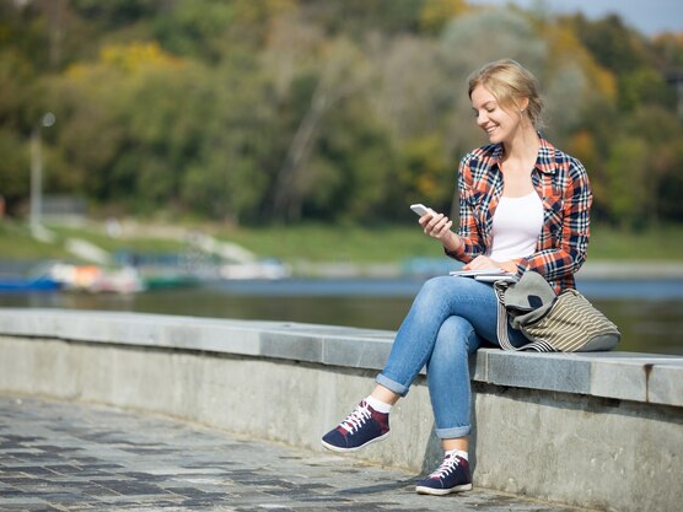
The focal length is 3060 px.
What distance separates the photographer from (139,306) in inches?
2800

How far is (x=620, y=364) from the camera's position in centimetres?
1049

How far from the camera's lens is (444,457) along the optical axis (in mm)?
12258

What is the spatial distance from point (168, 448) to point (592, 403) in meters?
3.49

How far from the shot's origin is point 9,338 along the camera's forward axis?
62.7 feet

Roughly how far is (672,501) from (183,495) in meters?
1.96

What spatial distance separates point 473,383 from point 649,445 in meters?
1.82

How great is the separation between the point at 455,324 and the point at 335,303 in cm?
6467

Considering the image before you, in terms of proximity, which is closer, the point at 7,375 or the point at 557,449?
the point at 557,449

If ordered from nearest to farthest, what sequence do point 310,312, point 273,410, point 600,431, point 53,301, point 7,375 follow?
point 600,431 → point 273,410 → point 7,375 → point 310,312 → point 53,301

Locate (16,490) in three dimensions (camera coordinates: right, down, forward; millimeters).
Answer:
(-1190, 859, 11211)

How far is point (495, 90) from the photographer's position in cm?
1205

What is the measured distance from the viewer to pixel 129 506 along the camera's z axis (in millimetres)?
10617

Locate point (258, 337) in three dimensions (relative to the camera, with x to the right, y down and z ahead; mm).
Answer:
(-404, 395, 14922)

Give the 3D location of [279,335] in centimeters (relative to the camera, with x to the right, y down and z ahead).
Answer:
(-30, 38, 1455)

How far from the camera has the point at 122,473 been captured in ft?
40.3

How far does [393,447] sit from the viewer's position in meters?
13.2

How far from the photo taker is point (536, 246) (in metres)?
12.0

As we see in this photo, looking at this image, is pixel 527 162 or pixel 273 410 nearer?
pixel 527 162

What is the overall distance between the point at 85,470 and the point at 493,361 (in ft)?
5.92

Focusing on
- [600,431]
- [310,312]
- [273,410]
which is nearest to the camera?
[600,431]

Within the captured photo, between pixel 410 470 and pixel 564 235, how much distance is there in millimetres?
1461

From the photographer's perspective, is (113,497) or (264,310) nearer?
(113,497)
